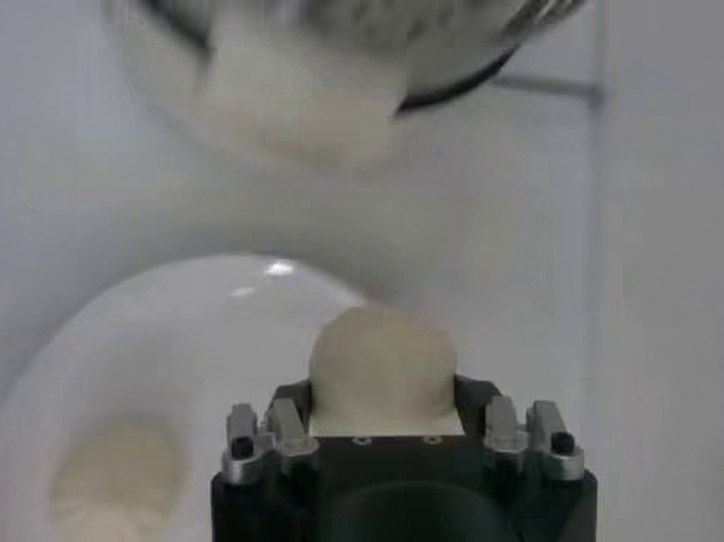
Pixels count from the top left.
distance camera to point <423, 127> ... 45 centimetres
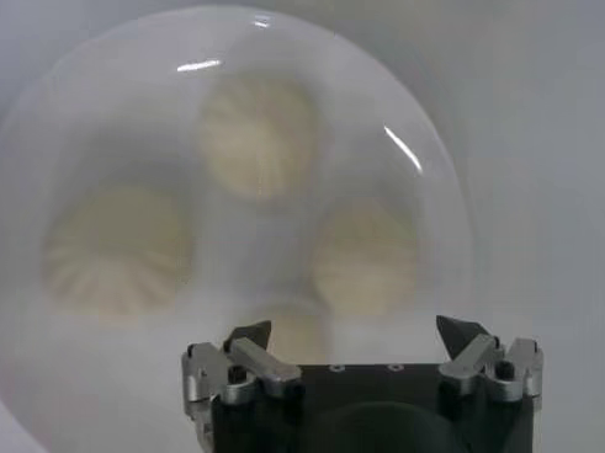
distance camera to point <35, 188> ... 24 centimetres
